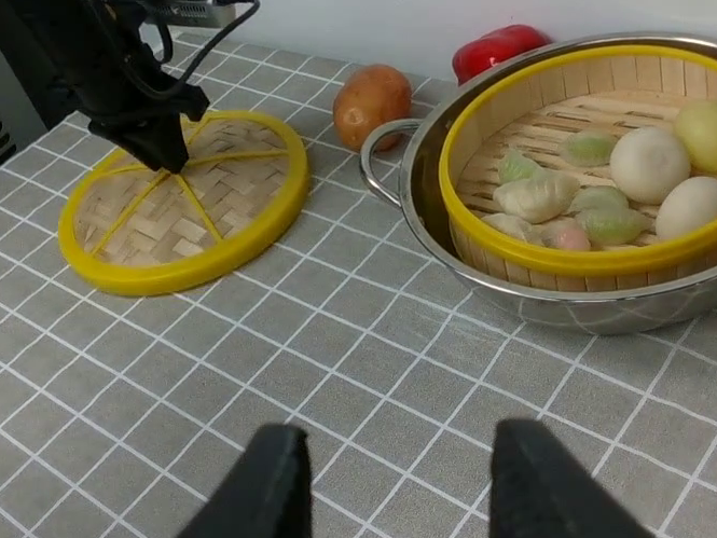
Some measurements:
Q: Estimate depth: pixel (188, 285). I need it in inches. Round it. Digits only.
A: 30
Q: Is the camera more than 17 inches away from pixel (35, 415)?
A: Yes
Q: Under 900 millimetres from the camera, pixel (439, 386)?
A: Yes
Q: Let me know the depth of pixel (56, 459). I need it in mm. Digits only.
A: 678
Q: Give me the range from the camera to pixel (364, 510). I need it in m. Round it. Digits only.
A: 0.59
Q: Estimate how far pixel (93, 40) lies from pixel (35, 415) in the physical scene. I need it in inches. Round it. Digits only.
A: 11
